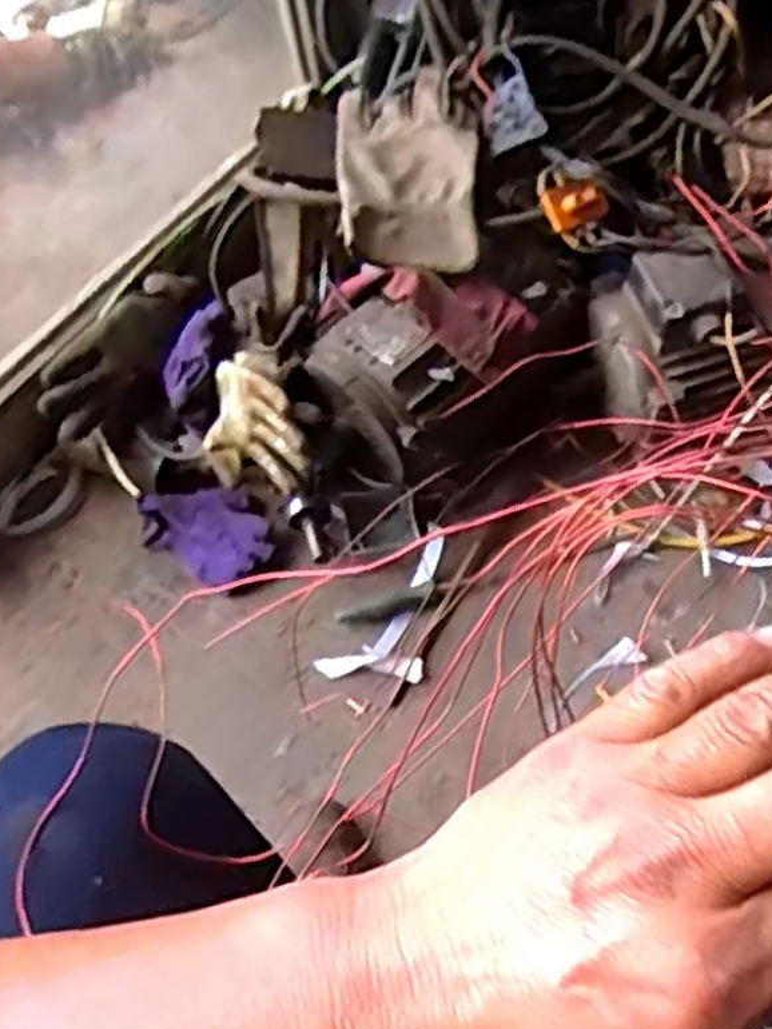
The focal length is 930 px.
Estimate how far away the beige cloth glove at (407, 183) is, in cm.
86.7
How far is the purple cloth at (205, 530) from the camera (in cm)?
93.0
